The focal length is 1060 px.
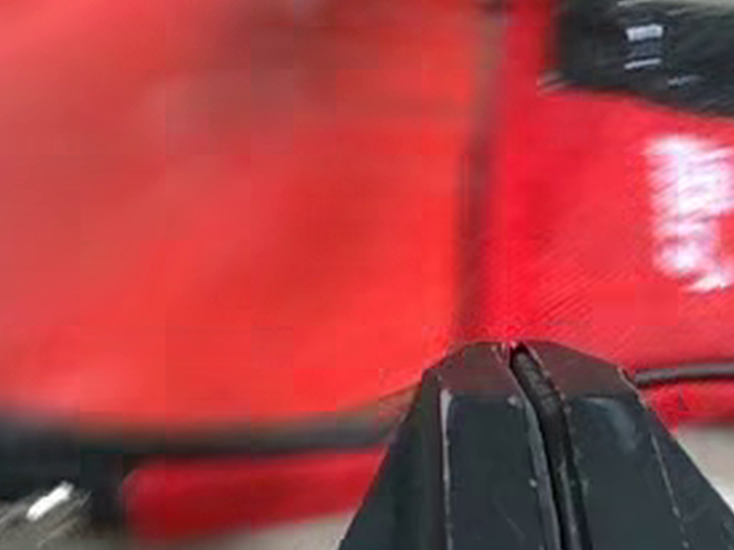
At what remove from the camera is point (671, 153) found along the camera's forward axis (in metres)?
0.201

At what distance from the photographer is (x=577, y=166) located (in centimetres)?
19.9

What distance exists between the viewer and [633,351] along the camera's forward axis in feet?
0.567

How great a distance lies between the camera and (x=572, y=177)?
19.7cm

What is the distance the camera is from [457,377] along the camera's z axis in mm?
82

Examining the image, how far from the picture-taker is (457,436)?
73 mm

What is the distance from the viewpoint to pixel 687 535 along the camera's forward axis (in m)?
0.067

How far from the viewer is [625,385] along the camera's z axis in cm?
8.0
